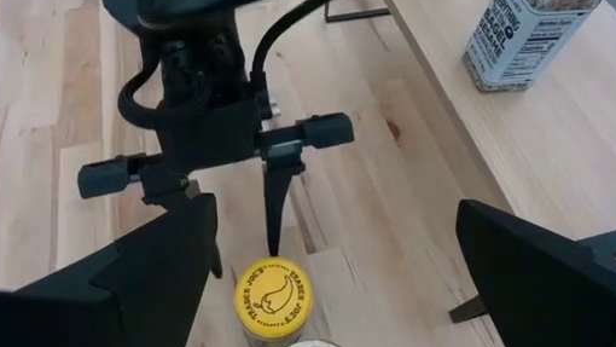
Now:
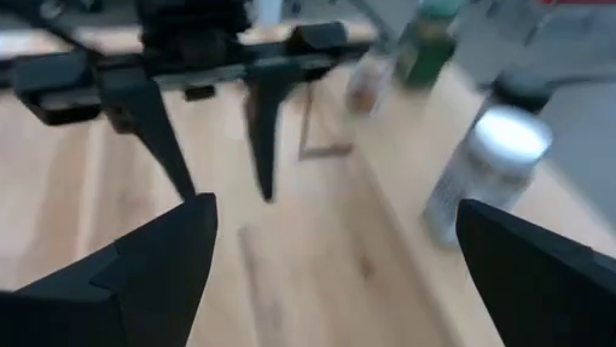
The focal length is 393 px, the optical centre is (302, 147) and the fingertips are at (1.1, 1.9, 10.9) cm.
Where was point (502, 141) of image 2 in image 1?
out of view
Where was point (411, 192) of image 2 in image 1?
[449, 36]
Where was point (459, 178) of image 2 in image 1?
[508, 4]
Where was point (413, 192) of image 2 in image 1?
[452, 36]
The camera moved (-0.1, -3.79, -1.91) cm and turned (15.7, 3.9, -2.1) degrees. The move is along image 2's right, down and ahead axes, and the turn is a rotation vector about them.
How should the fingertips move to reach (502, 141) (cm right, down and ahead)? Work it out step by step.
Match in image 1: out of view, so can't triangulate
Estimated depth ≈ 25.2 cm
Right of the camera = (x − centre x) × depth / focal length = (502 − 302) × 25.2 / 393 = 12.8 cm
Down from the camera = (y − centre y) × depth / focal length = (141 − 147) × 25.2 / 393 = -0.4 cm
From the fingertips = (right, down, depth) − fingertips = (12.8, -0.4, 25.2) − (1.1, 1.9, 10.9) = (11.7, -2.3, 14.3) cm
Between the fingers? no
